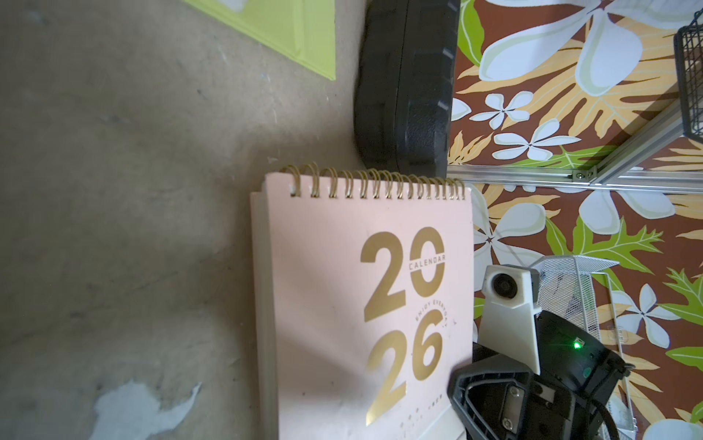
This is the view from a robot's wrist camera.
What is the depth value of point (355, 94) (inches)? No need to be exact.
~7 inches
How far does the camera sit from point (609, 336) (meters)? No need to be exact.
~0.47 meters
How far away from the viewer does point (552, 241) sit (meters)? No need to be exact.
~0.55 meters
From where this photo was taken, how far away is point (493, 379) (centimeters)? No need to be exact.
~18 centimeters
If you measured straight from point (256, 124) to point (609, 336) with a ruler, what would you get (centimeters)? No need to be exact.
~70 centimeters
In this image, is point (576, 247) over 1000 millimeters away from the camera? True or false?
false
